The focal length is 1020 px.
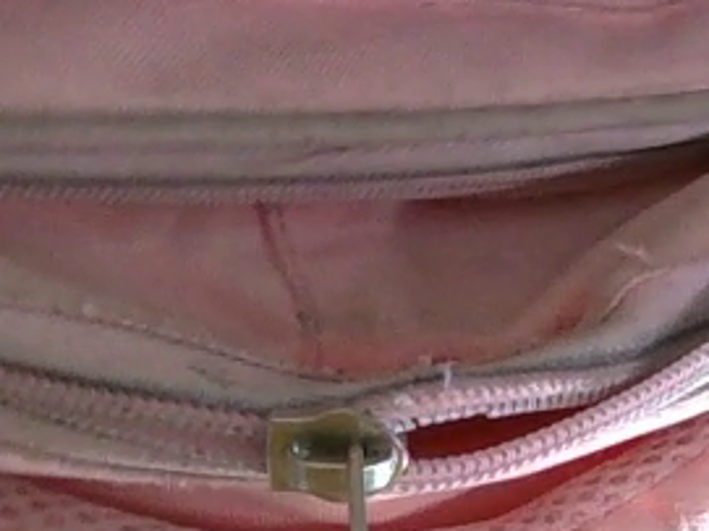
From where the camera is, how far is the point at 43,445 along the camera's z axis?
11.3 cm

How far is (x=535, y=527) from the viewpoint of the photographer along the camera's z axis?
131 mm

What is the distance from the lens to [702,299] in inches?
5.13

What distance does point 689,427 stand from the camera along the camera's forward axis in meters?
0.140

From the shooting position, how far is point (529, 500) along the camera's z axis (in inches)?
5.17

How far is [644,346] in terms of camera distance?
126mm
